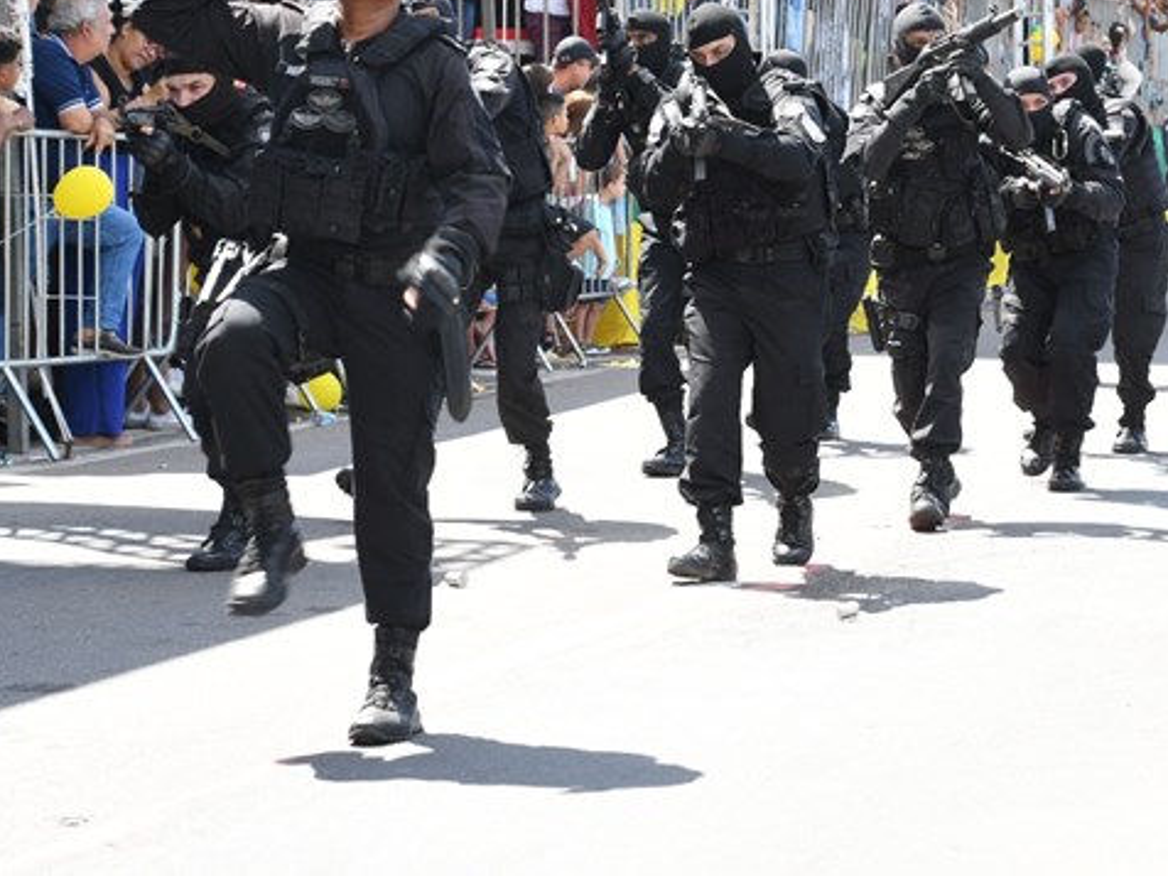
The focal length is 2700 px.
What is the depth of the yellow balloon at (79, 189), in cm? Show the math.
Edge pixels: (52, 193), (116, 193)
True size ≈ 25.6 cm
Size in pixels = 116 − 52 = 64 px
Distance = focal length × true size ÷ size in pixels = 2700 × 25.6 ÷ 64 = 1080.0 cm
